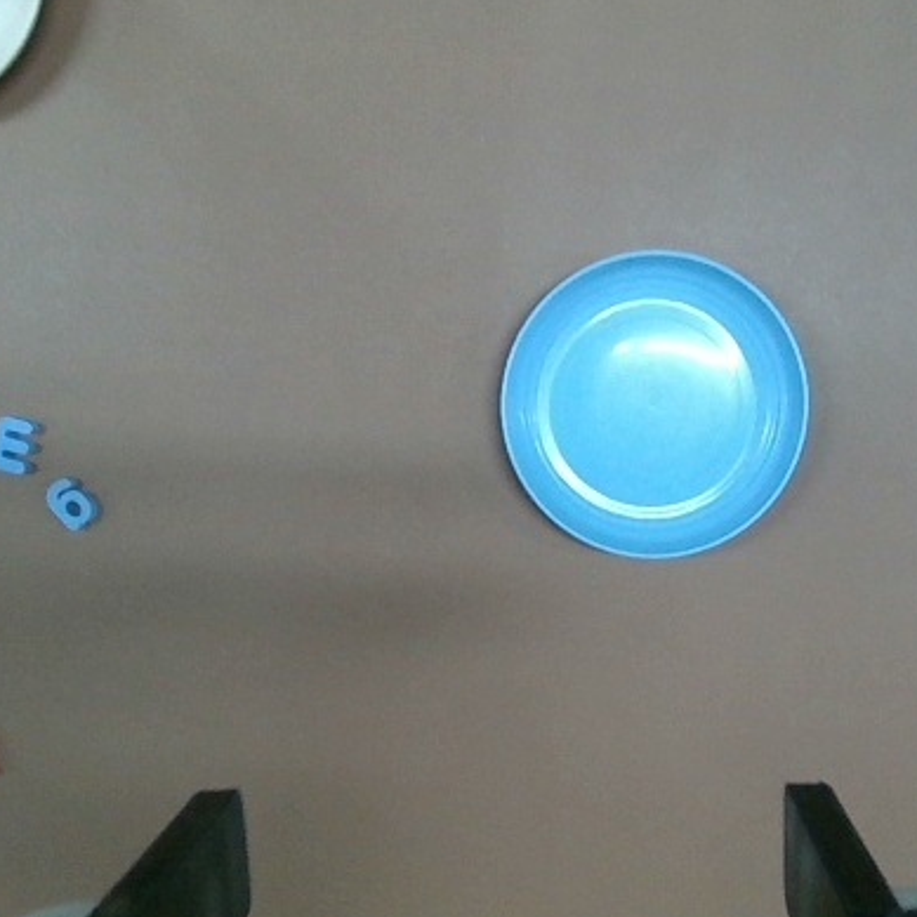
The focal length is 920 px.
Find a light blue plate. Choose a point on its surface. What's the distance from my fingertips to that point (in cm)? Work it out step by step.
Where the fingertips would meet: at (517, 797), depth ≈ 16.4 cm
Light blue plate: at (654, 401), depth ≈ 60.7 cm
Ahead = object depth − fingertip depth = 60.7 − 16.4 = 44.3 cm
Right of the fingertips ≈ 6.1 cm
Down from the fingertips ≈ -10.2 cm
Total distance = √(ahead² + right² + down²) = √(44.3² + 6.1² + (-10.2)²) = 45.9 cm
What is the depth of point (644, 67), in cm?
58.8
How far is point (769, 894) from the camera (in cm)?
65.4
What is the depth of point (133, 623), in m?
0.629
